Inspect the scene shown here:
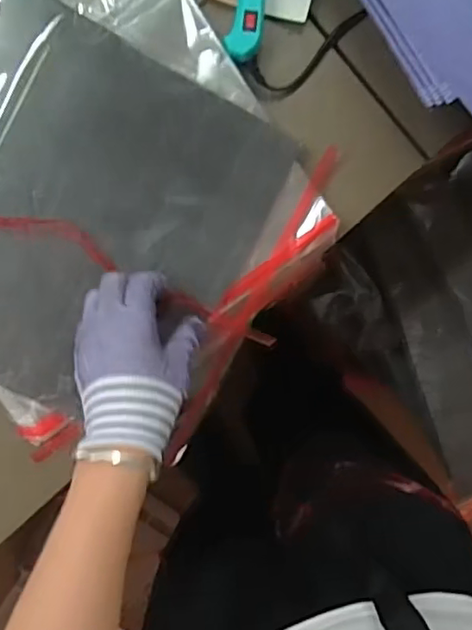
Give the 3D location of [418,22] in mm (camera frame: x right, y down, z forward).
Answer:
(137, -220, 456)

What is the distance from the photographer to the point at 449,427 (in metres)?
0.676

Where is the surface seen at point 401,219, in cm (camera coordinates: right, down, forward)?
(18.2, -10.5, 66.3)

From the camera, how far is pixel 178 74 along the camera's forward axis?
0.461 metres

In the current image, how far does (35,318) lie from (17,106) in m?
0.161

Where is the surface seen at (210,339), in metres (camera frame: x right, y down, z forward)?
(-0.021, 0.021, 0.507)

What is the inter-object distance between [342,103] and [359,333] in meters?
0.335

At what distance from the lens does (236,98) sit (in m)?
0.473

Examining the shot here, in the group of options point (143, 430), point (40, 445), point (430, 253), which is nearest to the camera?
point (143, 430)

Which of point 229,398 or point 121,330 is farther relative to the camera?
point 229,398

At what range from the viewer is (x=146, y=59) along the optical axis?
45.4 cm

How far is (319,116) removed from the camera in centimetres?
49.6

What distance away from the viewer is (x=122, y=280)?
44.1 cm

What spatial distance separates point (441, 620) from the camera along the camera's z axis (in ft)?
1.297

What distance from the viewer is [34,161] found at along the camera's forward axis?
45.5 cm

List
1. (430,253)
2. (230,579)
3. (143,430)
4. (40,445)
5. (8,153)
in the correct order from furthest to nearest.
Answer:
(230,579) → (430,253) → (40,445) → (8,153) → (143,430)

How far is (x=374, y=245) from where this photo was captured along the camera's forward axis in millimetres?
672

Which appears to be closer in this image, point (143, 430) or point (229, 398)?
point (143, 430)

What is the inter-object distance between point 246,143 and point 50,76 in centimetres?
15.5

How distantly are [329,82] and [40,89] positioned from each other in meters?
0.227

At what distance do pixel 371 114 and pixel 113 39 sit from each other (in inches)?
8.40

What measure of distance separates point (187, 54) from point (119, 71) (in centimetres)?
5.4
